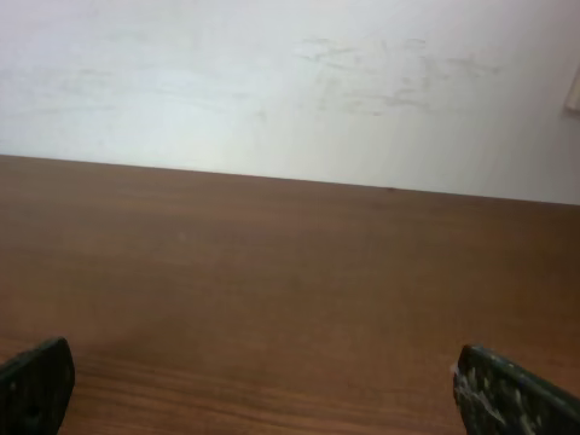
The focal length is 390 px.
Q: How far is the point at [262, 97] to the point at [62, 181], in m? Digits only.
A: 0.325
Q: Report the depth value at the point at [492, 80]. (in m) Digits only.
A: 0.546
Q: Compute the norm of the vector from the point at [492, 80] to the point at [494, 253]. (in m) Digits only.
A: 0.240
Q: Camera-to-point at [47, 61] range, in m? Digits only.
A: 0.567
